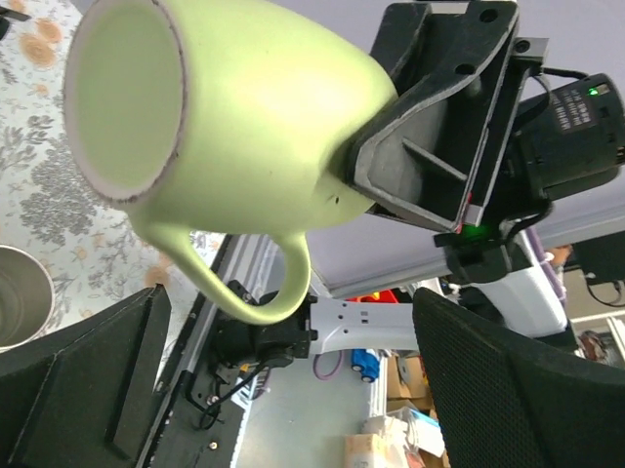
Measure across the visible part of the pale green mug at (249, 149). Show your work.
True size ≈ 10.3 cm
Endpoints: (78, 27), (348, 220)
Size in the image = √((348 - 78)² + (220 - 27)²) = 332 px
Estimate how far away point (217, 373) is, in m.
0.555
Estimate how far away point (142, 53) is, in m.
0.103
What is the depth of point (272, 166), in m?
0.114
